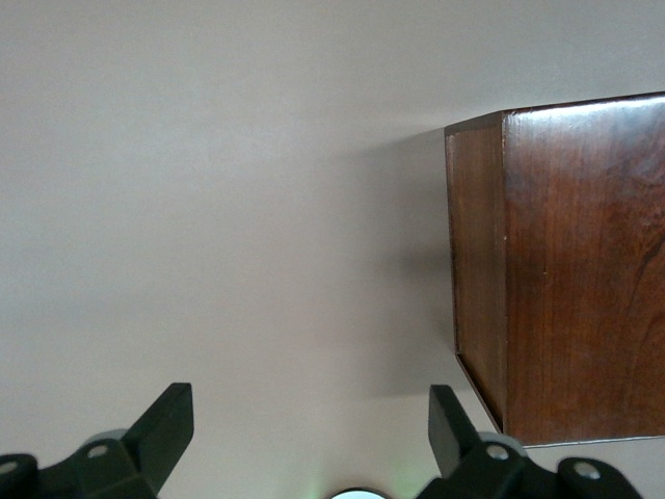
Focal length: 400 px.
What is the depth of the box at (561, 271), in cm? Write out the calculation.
Physical size: about 33.5 cm
Edges: (553, 106), (570, 440)
Apparent size = sqrt((570 - 553)^2 + (440 - 106)^2) = 334 px
Depth = focal length * physical size / apparent size = 400 * 33.5 / 334 = 40.1 cm
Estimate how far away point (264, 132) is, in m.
0.563
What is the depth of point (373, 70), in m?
0.540
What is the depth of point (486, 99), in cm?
54.4
